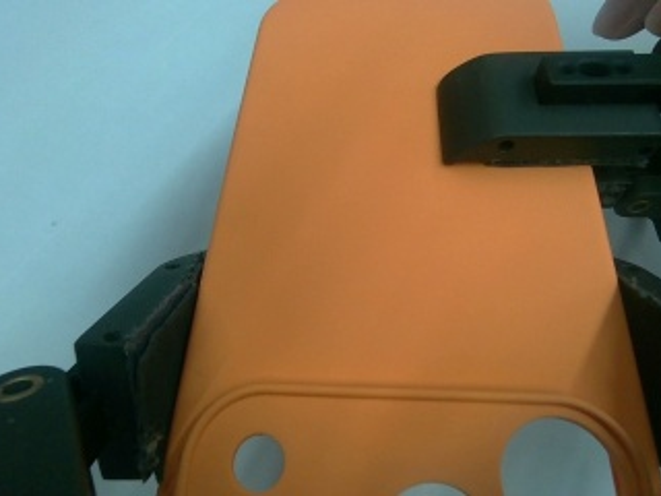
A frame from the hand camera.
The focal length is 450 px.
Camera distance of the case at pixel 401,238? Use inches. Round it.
approx. 3 inches
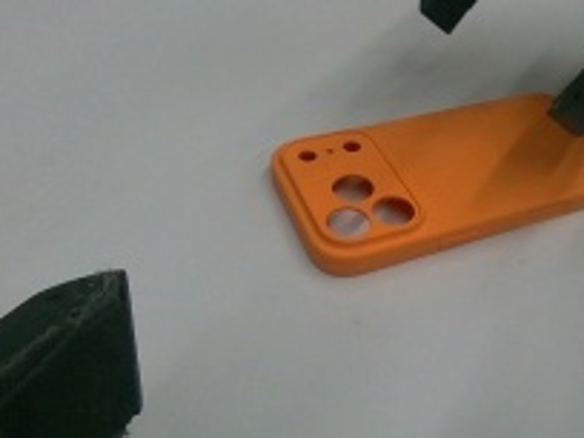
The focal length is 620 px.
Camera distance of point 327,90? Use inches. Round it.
approx. 13 inches
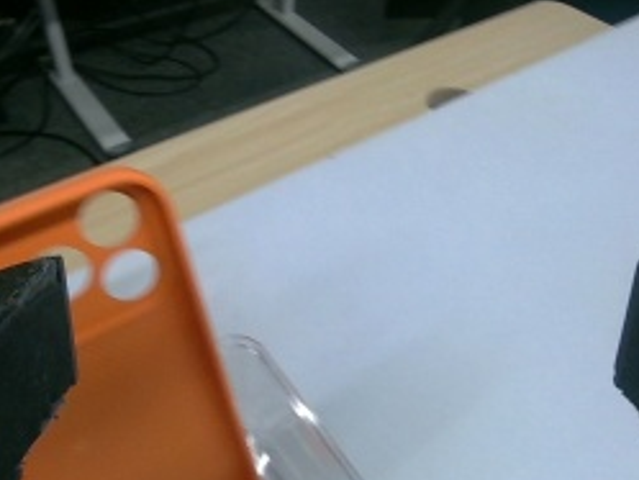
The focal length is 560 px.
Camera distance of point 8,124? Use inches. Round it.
approx. 56 inches
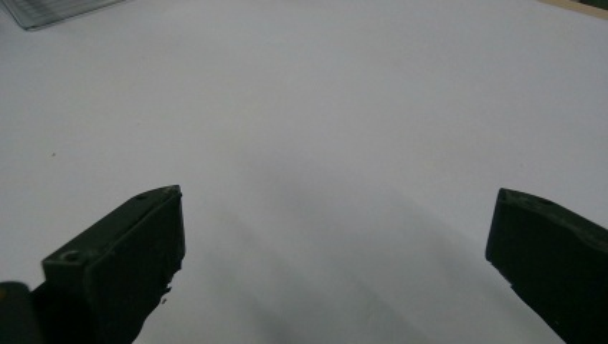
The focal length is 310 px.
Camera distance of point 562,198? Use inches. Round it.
approx. 6 inches
